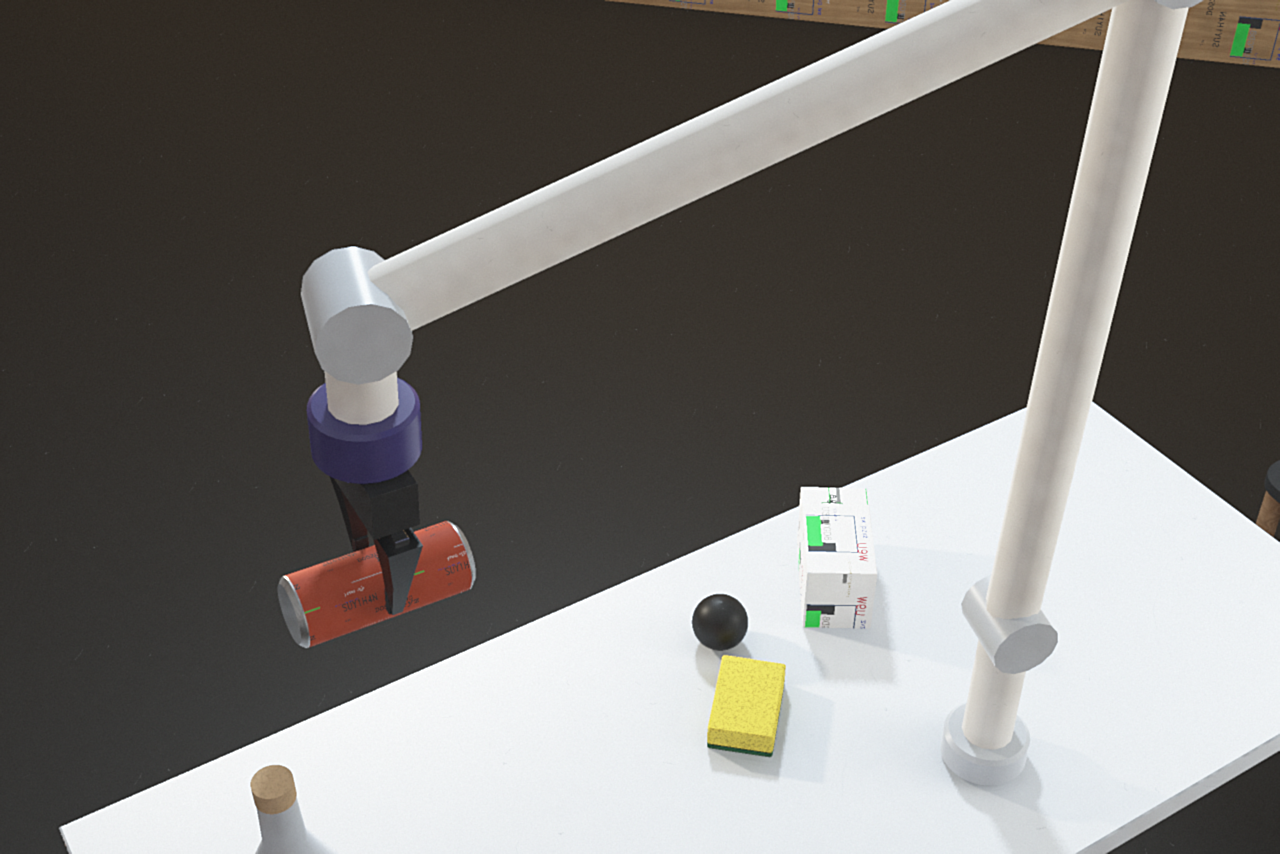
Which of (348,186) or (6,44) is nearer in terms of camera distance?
(348,186)

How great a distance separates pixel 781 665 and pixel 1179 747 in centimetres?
38.0

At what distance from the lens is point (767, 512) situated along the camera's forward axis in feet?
9.48

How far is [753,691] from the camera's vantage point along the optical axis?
1.56 metres

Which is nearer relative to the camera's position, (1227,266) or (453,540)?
(453,540)

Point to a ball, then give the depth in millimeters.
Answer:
(720, 622), 1602 millimeters

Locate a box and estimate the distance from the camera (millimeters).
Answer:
[836, 558], 1629 millimeters

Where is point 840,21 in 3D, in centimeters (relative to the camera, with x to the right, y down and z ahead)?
(53.6, -108.4, 438.1)

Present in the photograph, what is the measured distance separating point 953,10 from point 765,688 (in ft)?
2.46

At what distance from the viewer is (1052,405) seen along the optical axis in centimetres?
124.7

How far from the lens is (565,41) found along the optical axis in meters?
4.31

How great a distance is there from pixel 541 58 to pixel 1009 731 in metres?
3.06

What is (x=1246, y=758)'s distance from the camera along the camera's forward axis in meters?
1.54

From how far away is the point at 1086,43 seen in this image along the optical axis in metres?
4.26

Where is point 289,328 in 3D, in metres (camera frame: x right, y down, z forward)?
(-0.710, -0.200, 3.321)

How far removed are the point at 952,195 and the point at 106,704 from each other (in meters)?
2.15

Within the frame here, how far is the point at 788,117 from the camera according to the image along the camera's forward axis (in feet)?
3.32

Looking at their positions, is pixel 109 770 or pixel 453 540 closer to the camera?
pixel 453 540

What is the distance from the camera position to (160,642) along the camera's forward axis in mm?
2654
